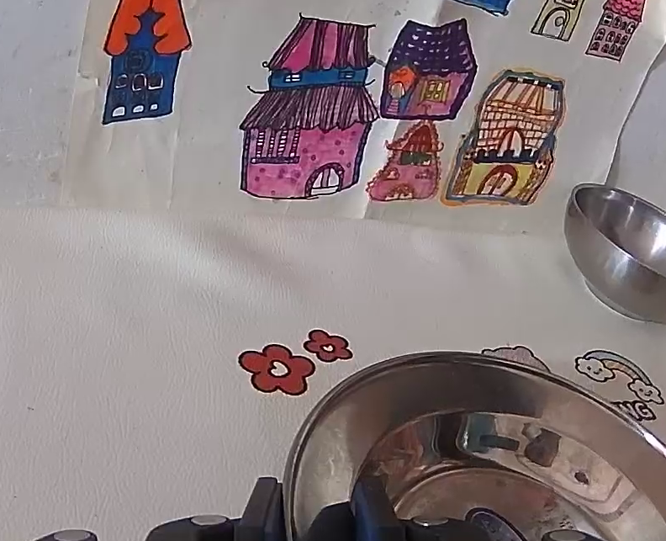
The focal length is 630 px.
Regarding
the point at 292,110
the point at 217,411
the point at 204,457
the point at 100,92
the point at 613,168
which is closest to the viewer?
the point at 204,457

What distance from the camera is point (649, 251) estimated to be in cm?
42.3

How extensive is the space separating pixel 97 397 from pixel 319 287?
138 millimetres

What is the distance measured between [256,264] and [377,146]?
0.373ft

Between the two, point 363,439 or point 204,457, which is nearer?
point 363,439

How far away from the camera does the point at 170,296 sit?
293 millimetres

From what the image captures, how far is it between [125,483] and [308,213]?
0.742 feet

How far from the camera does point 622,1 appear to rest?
0.38m

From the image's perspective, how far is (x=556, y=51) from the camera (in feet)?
1.27

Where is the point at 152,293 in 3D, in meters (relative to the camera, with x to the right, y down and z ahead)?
(-0.086, 0.010, 0.291)

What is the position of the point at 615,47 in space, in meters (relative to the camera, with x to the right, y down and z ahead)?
(0.202, -0.165, 0.401)

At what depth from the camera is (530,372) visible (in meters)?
0.21

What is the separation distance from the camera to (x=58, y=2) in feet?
0.90

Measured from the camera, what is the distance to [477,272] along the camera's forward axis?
386 mm

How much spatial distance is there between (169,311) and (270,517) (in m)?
0.19

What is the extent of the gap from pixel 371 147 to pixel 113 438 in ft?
0.80

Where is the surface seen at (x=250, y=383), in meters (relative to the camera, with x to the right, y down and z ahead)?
(-0.035, 0.047, 0.258)

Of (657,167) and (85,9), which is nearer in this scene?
(85,9)

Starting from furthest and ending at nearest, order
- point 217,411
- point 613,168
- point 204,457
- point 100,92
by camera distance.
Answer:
point 613,168 → point 100,92 → point 217,411 → point 204,457

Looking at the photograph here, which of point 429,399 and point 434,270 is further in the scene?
point 434,270

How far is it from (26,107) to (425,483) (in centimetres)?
26.9

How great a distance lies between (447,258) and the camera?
1.279ft

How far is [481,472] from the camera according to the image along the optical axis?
0.647ft
